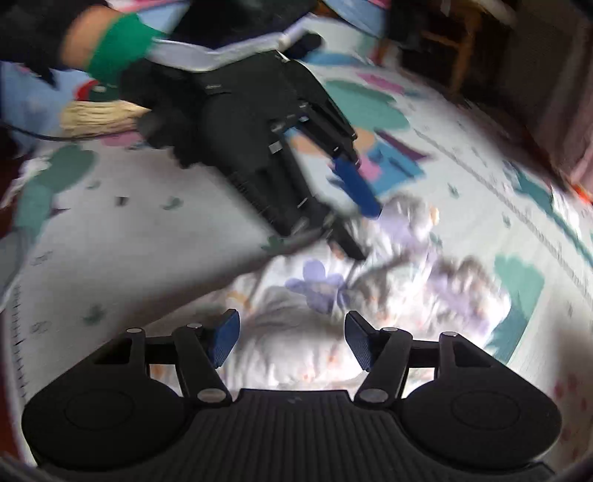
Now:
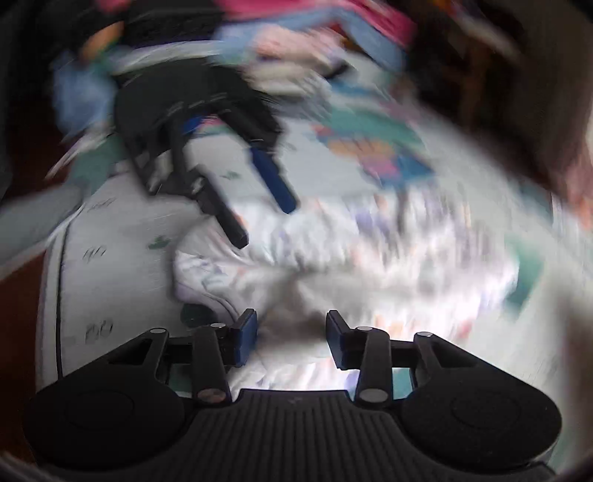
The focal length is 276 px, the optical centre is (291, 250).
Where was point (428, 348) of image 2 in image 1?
on the gripper
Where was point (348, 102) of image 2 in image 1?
[326, 76]
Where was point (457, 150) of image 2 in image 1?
[448, 134]
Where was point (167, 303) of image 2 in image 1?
hidden
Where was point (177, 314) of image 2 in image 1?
hidden
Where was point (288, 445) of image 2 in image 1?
on the gripper
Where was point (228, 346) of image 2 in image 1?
on the gripper
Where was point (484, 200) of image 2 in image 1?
[479, 205]
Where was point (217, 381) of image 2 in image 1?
on the gripper
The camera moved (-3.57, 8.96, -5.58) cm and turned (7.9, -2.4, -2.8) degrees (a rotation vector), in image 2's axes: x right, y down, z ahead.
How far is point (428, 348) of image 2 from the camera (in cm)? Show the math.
In image 1: it moves with the camera, so can't triangulate
Depth ~ 7.8 cm
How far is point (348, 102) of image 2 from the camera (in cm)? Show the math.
In image 1: (326, 76)
Lens distortion: too large to triangulate
Depth ~ 84.6 cm
